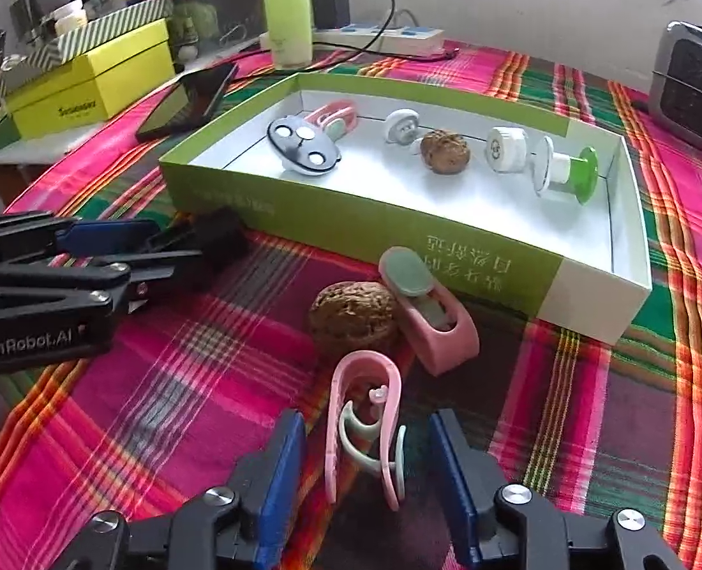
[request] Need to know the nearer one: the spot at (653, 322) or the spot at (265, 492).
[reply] That's the spot at (265, 492).
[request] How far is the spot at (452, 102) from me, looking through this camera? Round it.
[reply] 10 inches or so.
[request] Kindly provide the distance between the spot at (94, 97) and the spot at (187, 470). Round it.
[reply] Roughly 19 inches in a straight line.
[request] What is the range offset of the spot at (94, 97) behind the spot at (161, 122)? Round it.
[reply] 2 inches, approximately.
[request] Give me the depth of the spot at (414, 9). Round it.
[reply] The spot at (414, 9) sits about 21 inches away.
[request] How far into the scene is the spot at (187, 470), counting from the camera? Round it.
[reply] Depth: 5 inches.
